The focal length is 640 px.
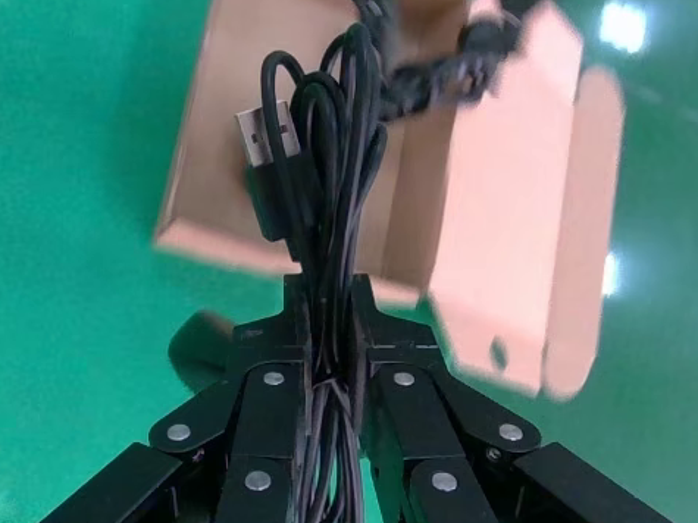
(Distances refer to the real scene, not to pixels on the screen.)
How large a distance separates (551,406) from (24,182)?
44.0 cm

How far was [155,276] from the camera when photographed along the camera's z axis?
0.404 metres

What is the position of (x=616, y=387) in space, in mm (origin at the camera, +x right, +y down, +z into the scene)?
(237, 113, 590)

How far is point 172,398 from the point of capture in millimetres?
398

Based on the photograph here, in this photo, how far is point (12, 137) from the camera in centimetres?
37.3

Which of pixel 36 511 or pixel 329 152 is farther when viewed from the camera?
pixel 36 511

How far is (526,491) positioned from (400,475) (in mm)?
18

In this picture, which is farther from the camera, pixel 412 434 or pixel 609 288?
pixel 609 288

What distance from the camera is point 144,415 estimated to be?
0.389 meters

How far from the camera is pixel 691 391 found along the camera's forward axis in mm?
639

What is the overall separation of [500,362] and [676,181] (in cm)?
29.6

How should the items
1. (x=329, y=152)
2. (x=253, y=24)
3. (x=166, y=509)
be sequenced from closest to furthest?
(x=166, y=509), (x=329, y=152), (x=253, y=24)

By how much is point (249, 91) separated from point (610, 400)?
41.0cm

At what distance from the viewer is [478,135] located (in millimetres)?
510

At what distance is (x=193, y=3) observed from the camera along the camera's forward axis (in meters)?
0.442

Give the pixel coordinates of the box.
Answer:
[507,184]

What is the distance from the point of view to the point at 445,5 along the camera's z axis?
50.4cm

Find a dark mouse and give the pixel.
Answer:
(200, 350)

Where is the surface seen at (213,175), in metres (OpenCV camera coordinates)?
(-0.092, -0.058, 0.431)

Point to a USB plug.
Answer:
(259,140)
